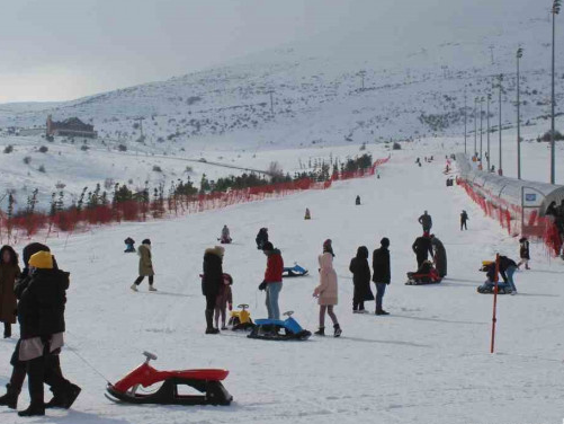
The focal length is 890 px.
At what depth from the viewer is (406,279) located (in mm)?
23377

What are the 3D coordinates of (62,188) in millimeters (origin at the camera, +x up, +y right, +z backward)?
(1630, -15519, -62541)

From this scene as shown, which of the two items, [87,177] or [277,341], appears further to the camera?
[87,177]

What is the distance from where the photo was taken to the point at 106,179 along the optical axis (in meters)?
69.8

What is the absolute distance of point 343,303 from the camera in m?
19.3

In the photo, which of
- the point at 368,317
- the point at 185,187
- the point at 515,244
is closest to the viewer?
the point at 368,317

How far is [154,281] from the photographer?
79.1ft

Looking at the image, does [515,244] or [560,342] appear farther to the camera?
[515,244]

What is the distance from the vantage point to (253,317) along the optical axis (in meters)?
17.8

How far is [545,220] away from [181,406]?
2284cm

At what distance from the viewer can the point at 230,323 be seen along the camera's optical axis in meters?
15.9

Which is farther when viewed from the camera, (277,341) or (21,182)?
(21,182)

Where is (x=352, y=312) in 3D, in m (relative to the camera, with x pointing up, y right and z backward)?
(-2.04, 1.43, -17.92)

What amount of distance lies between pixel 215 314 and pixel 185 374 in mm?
7465

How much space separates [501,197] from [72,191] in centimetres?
3571

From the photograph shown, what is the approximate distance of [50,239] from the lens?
36.8 meters

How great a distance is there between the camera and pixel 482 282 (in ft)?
74.9

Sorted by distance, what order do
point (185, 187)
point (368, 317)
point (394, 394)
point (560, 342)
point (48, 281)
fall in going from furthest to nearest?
point (185, 187), point (368, 317), point (560, 342), point (394, 394), point (48, 281)

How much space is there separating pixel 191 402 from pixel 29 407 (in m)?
1.66

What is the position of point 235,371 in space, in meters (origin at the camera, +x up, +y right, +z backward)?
(-2.07, -0.60, -11.48)

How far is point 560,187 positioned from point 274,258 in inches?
711

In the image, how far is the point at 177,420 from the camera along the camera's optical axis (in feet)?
28.1

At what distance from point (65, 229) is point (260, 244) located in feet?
51.9
